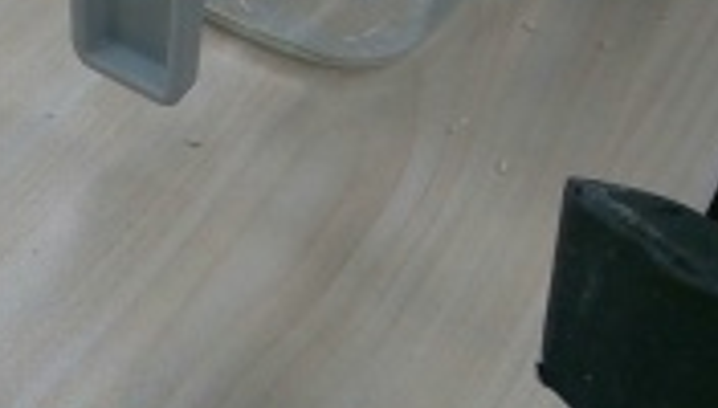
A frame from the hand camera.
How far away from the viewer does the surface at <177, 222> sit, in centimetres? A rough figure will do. 16
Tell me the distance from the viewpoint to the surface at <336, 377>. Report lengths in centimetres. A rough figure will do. 15
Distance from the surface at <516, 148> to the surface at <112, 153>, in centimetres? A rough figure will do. 8
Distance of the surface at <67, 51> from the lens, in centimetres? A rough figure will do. 18
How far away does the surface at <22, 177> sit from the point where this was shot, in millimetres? 159
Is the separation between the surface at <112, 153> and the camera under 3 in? No
